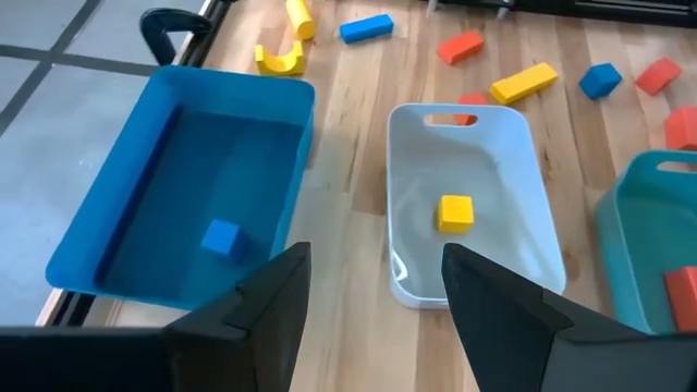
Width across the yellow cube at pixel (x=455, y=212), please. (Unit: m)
approx. 0.036 meters
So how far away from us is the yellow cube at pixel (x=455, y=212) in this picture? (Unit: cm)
approx. 35.6 centimeters
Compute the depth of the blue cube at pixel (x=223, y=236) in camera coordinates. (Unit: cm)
approx. 34.0 centimeters
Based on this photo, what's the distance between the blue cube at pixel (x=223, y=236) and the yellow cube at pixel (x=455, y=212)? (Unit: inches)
approx. 9.1 inches
